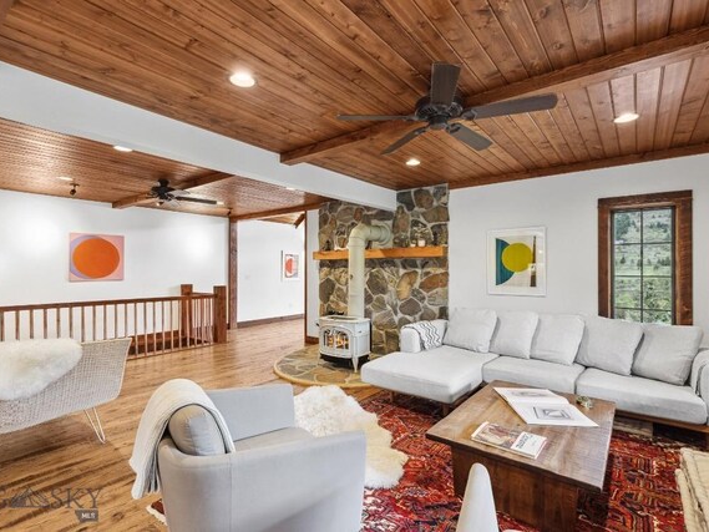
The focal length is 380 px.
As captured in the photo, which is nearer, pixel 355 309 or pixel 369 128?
pixel 369 128

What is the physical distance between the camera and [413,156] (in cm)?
402

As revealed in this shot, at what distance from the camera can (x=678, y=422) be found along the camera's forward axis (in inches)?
114

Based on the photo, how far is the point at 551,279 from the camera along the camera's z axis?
4.51 metres

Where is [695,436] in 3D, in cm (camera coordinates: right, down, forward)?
(279, 140, 314)

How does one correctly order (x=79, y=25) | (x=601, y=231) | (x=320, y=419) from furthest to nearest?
(x=601, y=231) → (x=320, y=419) → (x=79, y=25)

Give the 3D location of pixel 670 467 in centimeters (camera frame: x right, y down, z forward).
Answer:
(217, 139, 264)

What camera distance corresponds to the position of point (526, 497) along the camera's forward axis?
2.06m

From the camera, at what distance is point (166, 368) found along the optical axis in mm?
5119

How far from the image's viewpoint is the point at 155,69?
2.27 meters

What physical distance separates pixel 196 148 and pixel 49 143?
157 cm

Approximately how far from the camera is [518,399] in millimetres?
2735

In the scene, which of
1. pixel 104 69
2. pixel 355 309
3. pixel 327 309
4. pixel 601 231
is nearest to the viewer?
pixel 104 69

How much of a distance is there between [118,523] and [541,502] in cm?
225

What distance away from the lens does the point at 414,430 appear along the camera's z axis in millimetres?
3221

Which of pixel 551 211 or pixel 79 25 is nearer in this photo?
pixel 79 25

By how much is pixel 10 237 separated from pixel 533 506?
23.9 ft

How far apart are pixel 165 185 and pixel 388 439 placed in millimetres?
4257

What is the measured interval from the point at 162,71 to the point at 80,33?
1.47 ft

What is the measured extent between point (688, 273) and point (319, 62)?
4011 mm

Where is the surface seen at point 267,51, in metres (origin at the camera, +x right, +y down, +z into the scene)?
(-0.48, -1.19, 2.11)

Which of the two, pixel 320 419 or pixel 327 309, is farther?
pixel 327 309

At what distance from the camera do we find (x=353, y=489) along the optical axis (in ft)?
5.63
